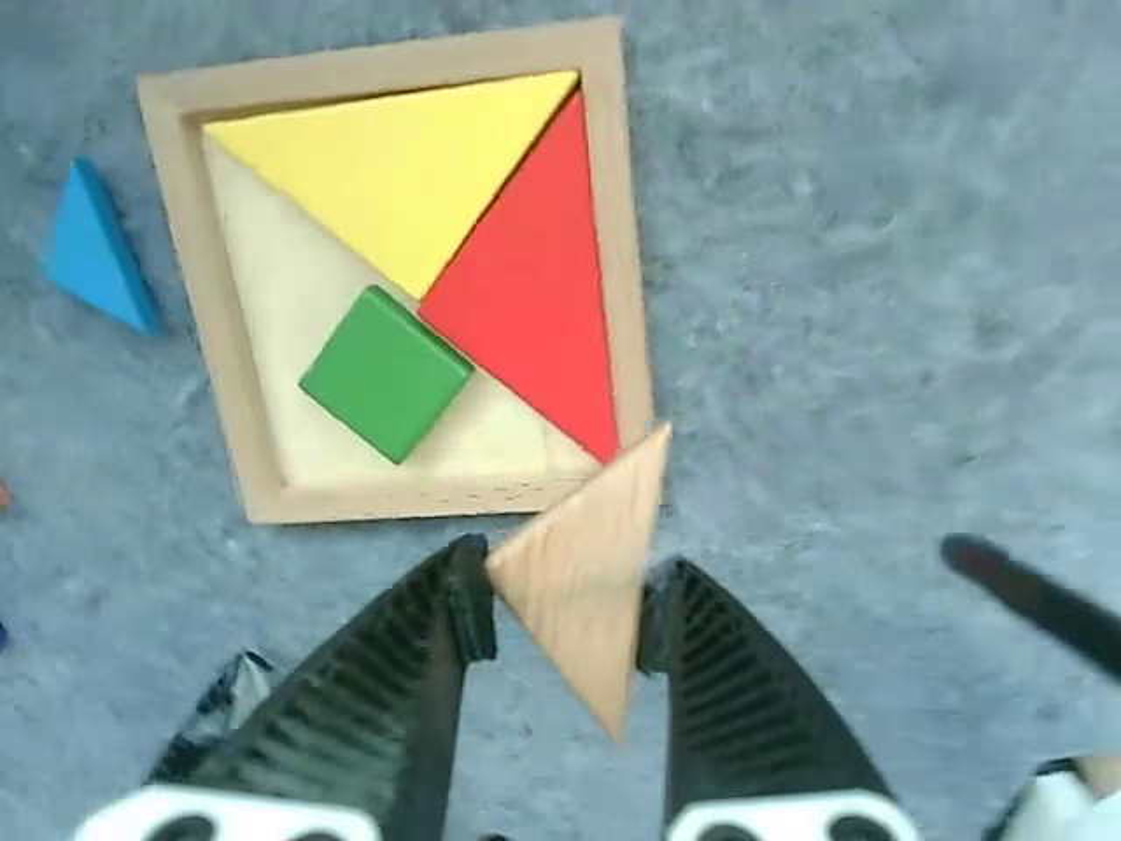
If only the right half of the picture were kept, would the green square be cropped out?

Yes.

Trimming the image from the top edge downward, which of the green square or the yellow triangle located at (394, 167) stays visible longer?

The green square.

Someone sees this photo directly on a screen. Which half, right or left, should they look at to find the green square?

Left.

